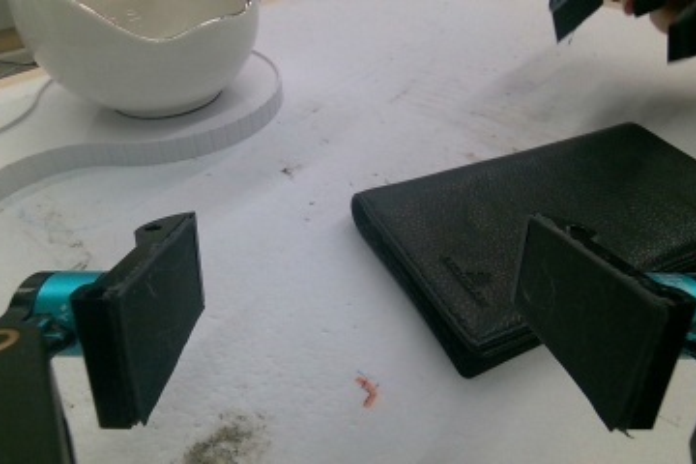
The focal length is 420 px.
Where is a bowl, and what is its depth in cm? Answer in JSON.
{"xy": [145, 55], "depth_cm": 21.2}
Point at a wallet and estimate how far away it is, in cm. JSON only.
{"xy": [609, 178], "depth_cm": 21.1}
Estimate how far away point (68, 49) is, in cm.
20.9
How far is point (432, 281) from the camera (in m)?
0.16
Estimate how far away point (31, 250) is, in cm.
19.4
